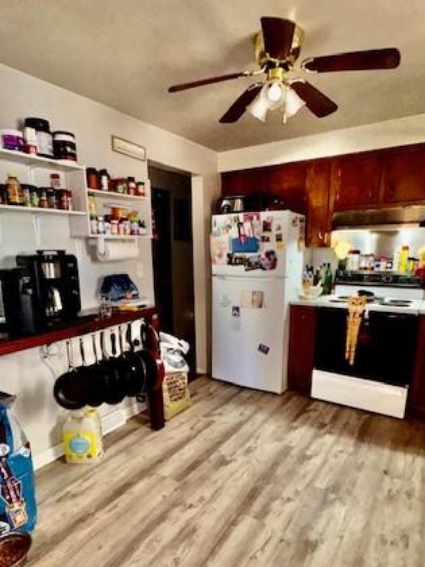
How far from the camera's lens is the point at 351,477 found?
2.02 meters

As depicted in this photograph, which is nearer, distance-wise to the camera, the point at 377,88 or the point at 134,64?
the point at 134,64

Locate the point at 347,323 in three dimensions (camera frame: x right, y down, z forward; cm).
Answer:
(110, 35, 286)

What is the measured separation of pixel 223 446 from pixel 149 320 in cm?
105

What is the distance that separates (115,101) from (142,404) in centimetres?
230

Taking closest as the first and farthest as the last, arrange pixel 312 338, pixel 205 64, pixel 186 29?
pixel 186 29, pixel 205 64, pixel 312 338

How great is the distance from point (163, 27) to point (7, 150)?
964 millimetres

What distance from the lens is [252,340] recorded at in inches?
128

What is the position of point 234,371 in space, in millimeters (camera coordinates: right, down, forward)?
(211, 902, 3400)

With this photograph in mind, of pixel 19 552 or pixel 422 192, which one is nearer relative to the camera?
pixel 19 552

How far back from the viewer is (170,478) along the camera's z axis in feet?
6.57

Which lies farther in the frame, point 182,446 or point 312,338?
point 312,338

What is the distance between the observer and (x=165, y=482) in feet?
6.44

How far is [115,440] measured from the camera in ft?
7.99

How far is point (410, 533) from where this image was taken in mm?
1594

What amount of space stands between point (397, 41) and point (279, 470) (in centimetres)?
242

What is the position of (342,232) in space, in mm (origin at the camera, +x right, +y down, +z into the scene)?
(1219, -447, 3419)

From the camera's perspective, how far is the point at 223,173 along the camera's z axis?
3.90m

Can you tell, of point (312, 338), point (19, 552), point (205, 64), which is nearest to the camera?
point (19, 552)

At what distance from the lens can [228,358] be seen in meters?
3.43

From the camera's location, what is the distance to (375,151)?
310 cm

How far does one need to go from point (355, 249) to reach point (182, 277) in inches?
81.7

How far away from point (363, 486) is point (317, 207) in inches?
93.3
